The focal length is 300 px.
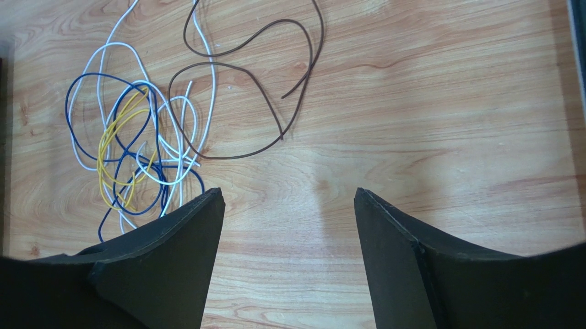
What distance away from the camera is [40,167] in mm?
347

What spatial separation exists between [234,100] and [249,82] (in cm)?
1.9

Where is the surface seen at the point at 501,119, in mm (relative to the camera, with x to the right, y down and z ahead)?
(124, -26, 170)

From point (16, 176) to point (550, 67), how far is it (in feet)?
1.747

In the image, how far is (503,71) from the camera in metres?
0.171

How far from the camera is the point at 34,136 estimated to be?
35.4 centimetres

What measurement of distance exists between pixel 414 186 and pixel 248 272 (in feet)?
0.455

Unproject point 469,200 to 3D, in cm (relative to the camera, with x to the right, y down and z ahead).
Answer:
(10.7, 2.2, 17.4)

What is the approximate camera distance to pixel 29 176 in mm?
354

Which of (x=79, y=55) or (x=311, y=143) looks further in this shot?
(x=79, y=55)

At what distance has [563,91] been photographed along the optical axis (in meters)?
0.159

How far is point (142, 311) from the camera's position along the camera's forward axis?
0.071m

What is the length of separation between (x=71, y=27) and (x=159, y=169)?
0.723 ft

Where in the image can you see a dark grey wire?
(263, 90)

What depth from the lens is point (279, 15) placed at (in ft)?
0.756

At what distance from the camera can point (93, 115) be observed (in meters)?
0.313

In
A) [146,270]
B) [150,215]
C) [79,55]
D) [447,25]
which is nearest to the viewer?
[146,270]

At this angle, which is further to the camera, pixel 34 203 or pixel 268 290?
pixel 34 203
